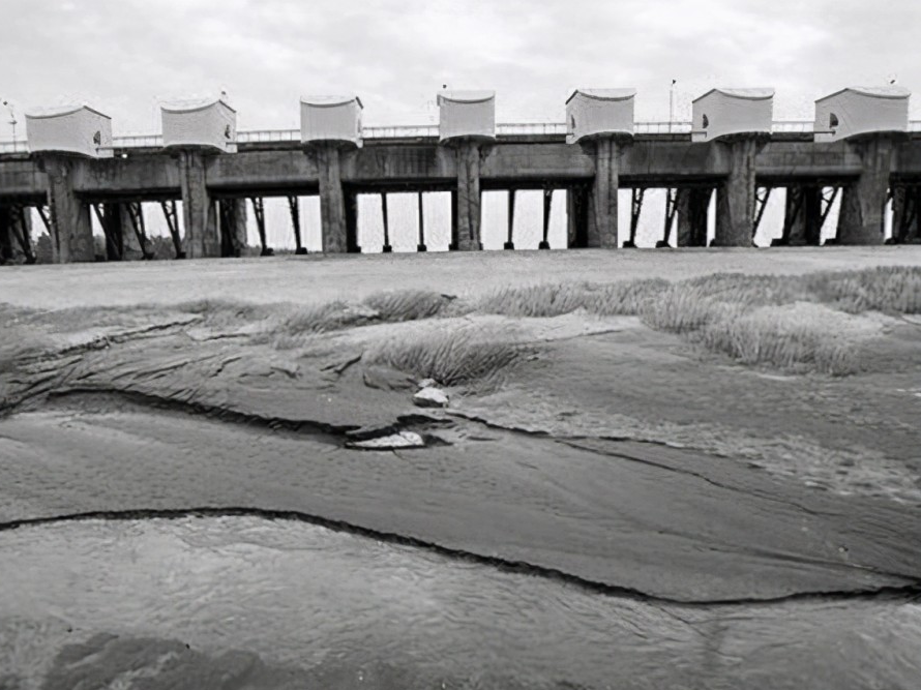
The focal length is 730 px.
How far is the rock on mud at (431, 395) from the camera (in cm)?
577.3
